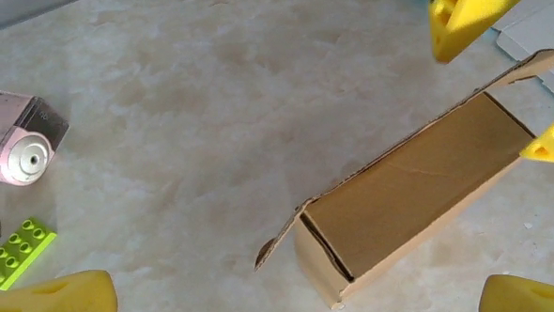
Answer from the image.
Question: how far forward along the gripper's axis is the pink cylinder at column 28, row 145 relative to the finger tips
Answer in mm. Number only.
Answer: 262

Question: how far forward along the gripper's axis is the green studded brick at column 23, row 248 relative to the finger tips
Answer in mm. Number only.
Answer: 203

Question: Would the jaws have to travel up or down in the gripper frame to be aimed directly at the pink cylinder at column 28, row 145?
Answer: down

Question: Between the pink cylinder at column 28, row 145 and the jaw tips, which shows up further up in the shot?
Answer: the pink cylinder at column 28, row 145

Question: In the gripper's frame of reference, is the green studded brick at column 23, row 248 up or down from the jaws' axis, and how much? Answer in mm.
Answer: down by 158

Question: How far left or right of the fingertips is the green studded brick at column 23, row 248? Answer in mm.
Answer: left by 259

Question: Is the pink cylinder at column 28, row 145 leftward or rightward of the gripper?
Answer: left

